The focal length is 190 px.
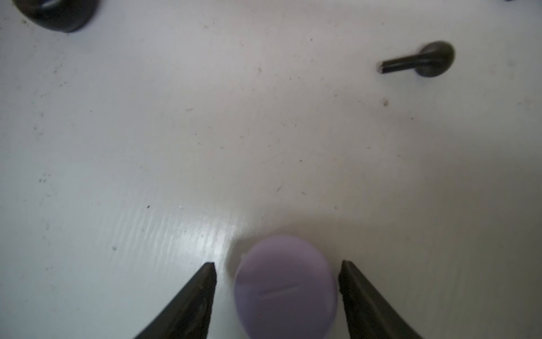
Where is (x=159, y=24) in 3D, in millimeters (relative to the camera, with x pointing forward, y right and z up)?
(121, -76, 84)

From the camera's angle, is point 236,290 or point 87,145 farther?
point 87,145

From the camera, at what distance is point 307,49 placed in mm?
110

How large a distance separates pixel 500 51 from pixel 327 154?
0.10 metres

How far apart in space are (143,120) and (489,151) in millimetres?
192

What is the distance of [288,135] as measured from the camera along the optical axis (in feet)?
0.35

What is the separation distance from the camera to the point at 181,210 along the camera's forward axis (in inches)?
4.34

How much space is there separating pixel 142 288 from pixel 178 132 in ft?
0.28

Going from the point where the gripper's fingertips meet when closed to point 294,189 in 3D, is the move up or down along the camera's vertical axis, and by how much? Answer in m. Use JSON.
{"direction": "up", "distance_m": 0.038}

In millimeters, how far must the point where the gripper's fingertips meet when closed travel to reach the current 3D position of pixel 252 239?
21

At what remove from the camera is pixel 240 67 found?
11.3 centimetres

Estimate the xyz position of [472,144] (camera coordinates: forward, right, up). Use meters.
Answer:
(0.097, 0.100, 0.010)

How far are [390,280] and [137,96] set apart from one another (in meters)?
0.17

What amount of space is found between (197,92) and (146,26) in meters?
0.06

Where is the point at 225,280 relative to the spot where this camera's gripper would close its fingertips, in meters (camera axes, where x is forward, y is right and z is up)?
(0.012, -0.028, -0.011)

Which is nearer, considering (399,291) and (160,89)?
(399,291)

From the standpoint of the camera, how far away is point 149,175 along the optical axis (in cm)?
11.4

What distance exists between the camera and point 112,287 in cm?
11.1

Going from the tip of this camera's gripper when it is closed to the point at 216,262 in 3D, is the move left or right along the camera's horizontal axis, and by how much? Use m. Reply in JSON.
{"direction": "left", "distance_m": 0.033}

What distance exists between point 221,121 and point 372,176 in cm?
8.9

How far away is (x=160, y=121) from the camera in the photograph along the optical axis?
11.6cm

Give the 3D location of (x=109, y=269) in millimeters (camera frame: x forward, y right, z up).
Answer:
(112, -100, -58)

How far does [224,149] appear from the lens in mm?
110

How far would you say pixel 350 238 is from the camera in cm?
10.1

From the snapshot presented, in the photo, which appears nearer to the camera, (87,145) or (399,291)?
(399,291)
